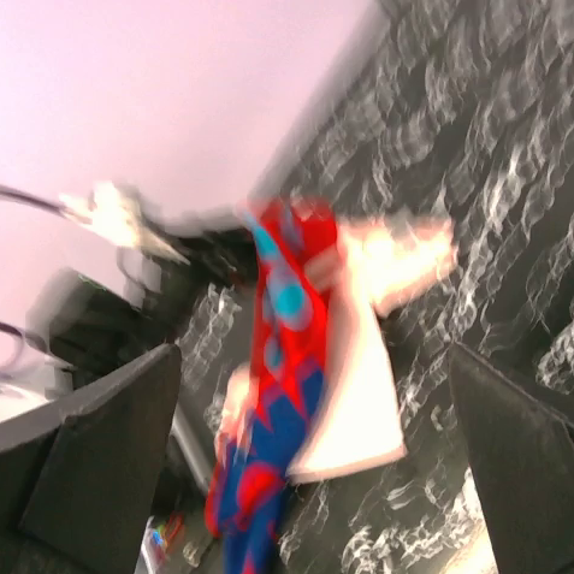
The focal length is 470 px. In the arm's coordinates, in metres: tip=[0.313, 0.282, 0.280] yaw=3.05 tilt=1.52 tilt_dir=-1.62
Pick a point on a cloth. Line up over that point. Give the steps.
Cloth: pixel (296, 235)
Where the gripper would land: (567, 502)
Gap right in the picture ≈ -0.183 m
Gap up in the picture ≈ 0.300 m
Picture right, in the arm's axes = (cos(yaw), sin(yaw)) = (cos(3.05), sin(3.05)) = (-0.996, 0.091)
Picture up, in the arm's axes = (-sin(yaw), cos(yaw)) = (-0.091, -0.996)
Move = gap right * picture right + gap up * picture up = -0.183 * (-0.996, 0.091) + 0.300 * (-0.091, -0.996) = (0.155, -0.315) m
New position = tip + move = (0.313, 0.282) + (0.155, -0.315) = (0.468, -0.033) m
Length of the move = sqrt(0.155^2 + (-0.315)^2) = 0.351 m
Lined up before moving (within 0.02 m)? 0.351 >= 0.02, so no
